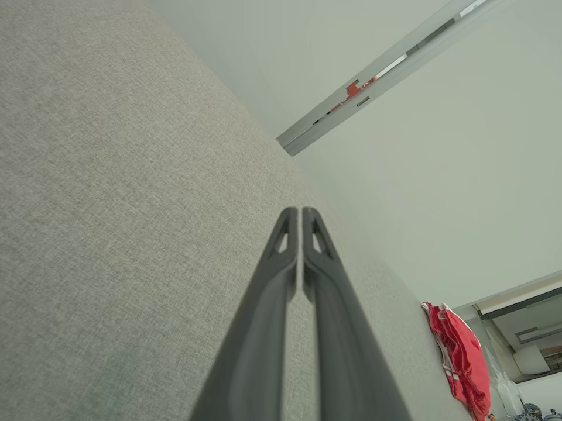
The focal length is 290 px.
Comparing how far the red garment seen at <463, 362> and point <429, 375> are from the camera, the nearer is point <429, 375>.
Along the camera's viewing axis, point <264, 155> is 0.38 metres out.
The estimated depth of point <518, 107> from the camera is 0.66 metres.
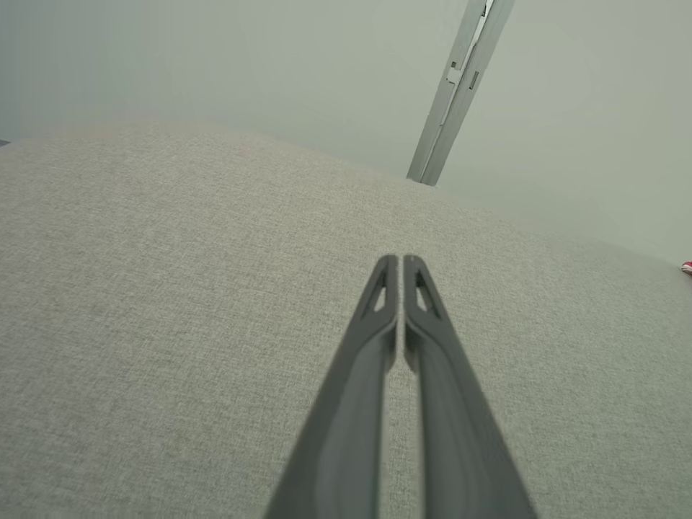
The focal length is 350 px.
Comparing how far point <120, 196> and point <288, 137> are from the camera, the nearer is point <120, 196>.
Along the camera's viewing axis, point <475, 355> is 0.25 metres out.
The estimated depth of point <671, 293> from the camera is 0.40 metres.
